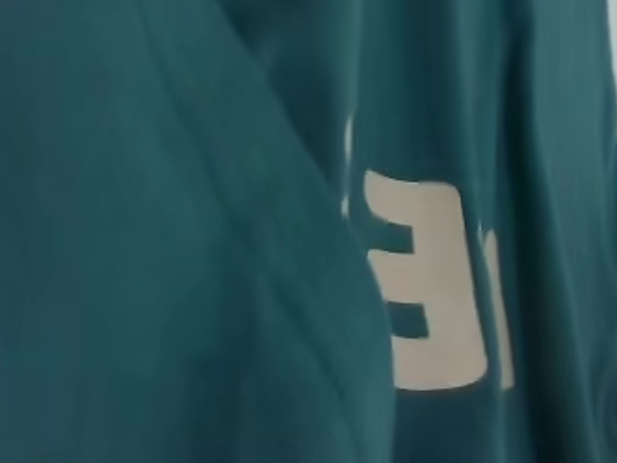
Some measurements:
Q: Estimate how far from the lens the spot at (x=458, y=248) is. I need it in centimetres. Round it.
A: 29 cm
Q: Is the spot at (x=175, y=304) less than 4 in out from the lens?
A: nope
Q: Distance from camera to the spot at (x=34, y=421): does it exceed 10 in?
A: nope
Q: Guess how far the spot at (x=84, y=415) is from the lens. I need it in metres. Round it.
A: 0.17 m
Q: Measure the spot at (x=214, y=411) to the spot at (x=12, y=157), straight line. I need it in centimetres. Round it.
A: 6 cm
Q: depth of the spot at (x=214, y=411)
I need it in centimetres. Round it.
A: 19 cm
